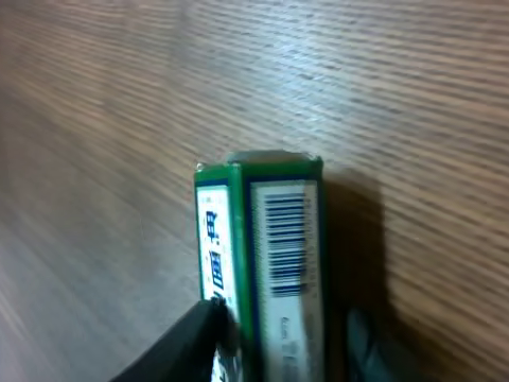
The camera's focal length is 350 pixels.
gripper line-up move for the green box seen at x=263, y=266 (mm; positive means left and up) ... +3, +24
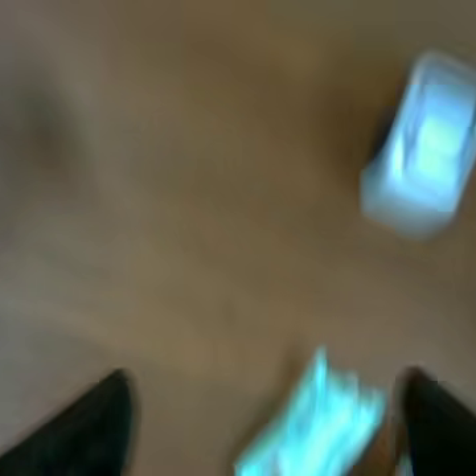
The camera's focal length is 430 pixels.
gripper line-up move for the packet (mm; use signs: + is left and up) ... -42, -252
